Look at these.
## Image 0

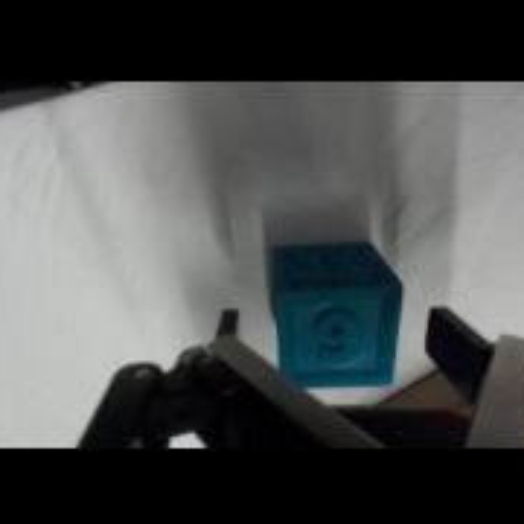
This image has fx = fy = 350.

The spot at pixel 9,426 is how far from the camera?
25.6 centimetres
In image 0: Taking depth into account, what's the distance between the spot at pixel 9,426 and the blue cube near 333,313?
25.7 centimetres
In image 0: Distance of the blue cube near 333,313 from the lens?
15.8 centimetres
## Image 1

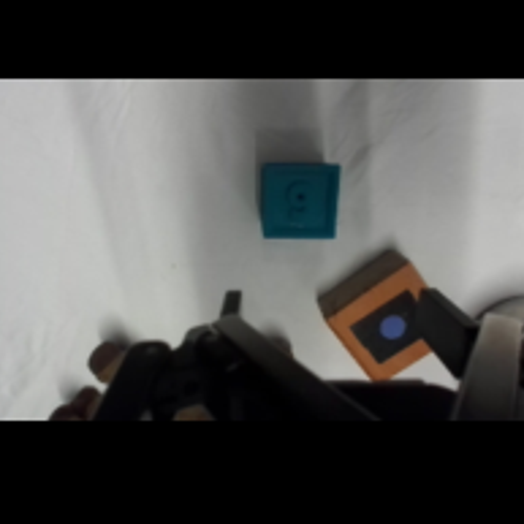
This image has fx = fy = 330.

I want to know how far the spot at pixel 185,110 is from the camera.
27.1 centimetres
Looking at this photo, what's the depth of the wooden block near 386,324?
28.7 centimetres
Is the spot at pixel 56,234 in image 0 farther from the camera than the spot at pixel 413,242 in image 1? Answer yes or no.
No
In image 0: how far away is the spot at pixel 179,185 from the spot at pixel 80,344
12.7 centimetres
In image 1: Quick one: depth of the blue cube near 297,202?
24.5 centimetres
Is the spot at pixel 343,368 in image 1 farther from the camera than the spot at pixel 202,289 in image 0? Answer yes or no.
Yes
